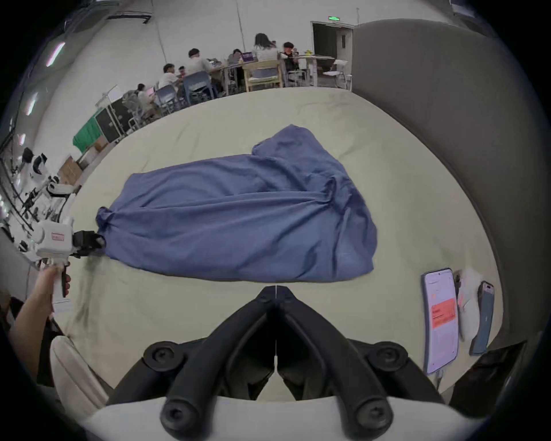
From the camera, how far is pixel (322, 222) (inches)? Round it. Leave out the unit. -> 10
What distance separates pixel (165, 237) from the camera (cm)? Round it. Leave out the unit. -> 27
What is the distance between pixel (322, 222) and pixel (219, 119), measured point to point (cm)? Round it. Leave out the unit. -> 63
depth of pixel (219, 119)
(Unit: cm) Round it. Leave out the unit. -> 59
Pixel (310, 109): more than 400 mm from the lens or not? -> Yes
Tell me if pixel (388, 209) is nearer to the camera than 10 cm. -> No
